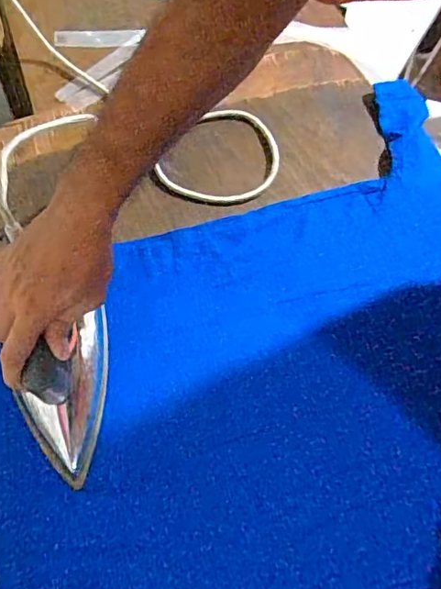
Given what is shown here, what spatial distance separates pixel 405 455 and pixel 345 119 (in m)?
0.369

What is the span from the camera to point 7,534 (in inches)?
17.60

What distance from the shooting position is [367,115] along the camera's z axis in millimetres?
632

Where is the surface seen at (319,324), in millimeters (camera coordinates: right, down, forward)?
(94, 23, 545)

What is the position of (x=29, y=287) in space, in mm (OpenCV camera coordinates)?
(-145, -8, 381)

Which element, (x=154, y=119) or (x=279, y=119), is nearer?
(x=154, y=119)

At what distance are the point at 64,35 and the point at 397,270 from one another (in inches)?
20.59

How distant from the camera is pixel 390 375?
1.755 feet

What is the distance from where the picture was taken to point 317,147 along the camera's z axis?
2.002 ft

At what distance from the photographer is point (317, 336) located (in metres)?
0.542

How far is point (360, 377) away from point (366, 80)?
376 mm

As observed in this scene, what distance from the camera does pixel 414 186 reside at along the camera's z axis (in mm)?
600

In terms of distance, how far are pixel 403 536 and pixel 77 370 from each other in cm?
30.1

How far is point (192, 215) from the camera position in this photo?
22.41 inches

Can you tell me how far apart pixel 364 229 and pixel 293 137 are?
0.137 meters

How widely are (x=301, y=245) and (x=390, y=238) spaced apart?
0.308ft

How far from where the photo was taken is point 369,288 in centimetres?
56.0

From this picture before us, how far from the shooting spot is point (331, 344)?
0.541 m

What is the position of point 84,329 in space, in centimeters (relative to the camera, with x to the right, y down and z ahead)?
(-12.9, 2.9, 48.4)
